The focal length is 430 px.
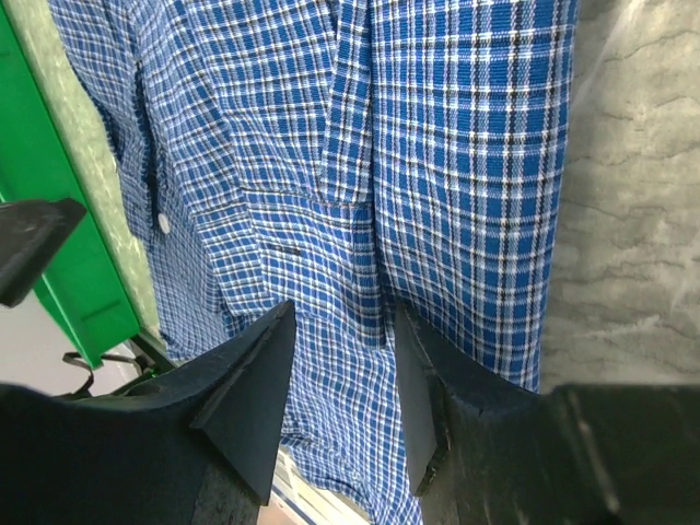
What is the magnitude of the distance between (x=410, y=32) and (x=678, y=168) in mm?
61

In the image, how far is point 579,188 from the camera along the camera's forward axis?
9.7 cm

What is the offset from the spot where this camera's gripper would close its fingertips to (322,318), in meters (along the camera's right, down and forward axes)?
(-0.010, 0.005, 0.026)

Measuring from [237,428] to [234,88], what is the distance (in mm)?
113

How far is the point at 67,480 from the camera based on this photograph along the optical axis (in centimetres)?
4.1

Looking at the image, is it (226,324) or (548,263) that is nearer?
(548,263)

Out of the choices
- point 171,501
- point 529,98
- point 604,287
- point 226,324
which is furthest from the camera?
point 226,324

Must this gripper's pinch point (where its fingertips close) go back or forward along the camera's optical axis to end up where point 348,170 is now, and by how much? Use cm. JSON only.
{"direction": "back", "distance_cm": 2.4}

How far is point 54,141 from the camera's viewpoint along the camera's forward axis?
0.39 metres

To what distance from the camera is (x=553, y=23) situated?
0.245 feet

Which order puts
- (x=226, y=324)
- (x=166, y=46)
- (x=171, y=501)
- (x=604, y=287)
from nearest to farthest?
(x=171, y=501) → (x=604, y=287) → (x=166, y=46) → (x=226, y=324)

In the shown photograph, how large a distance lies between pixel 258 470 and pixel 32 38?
0.40 metres

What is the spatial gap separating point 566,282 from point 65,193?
0.45 metres

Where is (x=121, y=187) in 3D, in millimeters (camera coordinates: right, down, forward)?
(-156, -48, 280)

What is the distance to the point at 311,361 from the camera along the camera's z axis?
0.20 meters

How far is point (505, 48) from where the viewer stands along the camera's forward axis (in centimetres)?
7.9

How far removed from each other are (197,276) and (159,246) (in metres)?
0.06

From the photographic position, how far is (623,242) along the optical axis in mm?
95

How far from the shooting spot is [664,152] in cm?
8.3

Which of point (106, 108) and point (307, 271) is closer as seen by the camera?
point (307, 271)

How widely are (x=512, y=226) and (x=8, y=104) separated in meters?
0.44

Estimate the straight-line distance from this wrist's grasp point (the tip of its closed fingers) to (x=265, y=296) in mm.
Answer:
57

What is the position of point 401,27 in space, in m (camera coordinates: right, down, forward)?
(0.010, -0.053, 0.096)

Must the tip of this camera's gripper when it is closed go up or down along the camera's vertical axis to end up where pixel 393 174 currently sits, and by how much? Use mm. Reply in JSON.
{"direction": "up", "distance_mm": 42}

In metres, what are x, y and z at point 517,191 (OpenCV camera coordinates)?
(0.033, -0.014, 0.090)

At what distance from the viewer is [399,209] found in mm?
121

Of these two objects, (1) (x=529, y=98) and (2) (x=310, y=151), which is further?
(2) (x=310, y=151)
